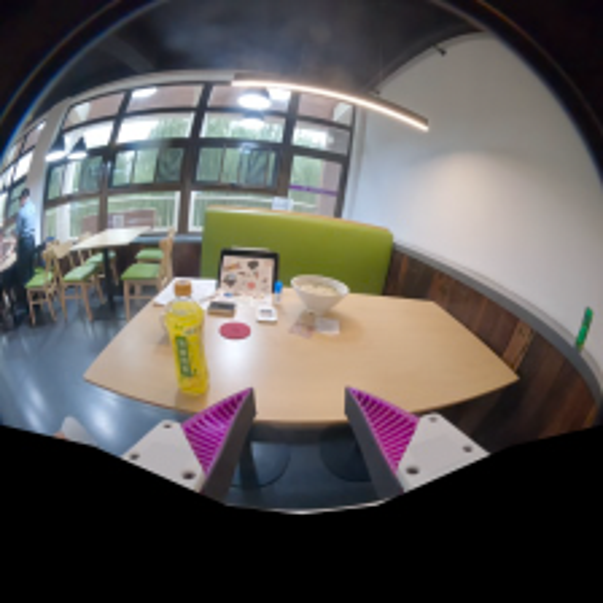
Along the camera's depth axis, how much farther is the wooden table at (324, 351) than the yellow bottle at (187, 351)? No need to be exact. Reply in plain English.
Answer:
by 258 millimeters
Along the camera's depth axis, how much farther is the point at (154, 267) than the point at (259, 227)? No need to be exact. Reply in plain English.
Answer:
by 372 millimeters
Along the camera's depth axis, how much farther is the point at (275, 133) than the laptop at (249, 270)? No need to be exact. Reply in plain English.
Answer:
by 1595 millimeters
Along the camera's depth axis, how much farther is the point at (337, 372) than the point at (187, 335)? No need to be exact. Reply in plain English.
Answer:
by 189 millimeters
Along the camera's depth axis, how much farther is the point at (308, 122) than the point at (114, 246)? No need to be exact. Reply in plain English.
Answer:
by 1093 millimeters
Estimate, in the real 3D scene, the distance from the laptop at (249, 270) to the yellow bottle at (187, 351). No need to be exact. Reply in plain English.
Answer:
I'd say 602 millimeters.
